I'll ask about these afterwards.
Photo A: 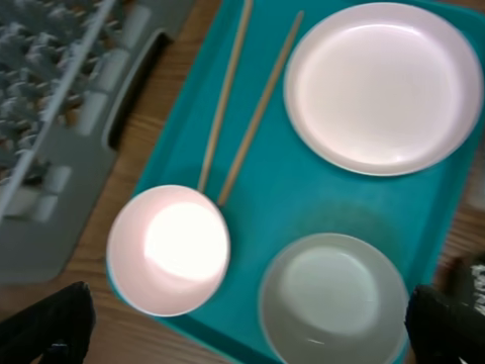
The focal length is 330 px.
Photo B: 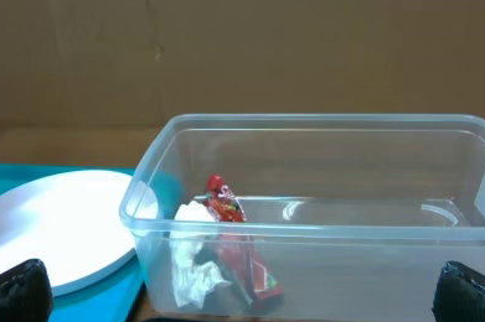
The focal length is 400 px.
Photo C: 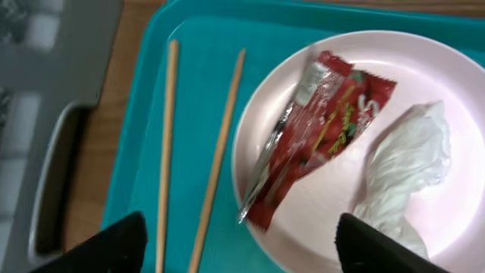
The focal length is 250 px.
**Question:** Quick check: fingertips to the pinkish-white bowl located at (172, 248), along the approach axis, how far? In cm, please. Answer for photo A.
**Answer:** About 20.4 centimetres along the axis.

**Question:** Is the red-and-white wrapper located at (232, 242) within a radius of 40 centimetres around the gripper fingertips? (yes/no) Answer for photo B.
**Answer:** Yes

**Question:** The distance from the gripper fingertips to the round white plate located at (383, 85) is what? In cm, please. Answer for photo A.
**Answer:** 31.0 centimetres away.

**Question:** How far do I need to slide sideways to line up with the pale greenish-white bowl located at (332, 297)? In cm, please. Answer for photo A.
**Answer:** Probably 7.7 centimetres to the right.

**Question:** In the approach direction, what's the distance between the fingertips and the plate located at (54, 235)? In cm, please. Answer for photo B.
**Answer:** 24.3 centimetres more.

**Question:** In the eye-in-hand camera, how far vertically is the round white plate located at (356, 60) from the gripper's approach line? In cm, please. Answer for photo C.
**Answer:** Roughly 4.7 centimetres up.

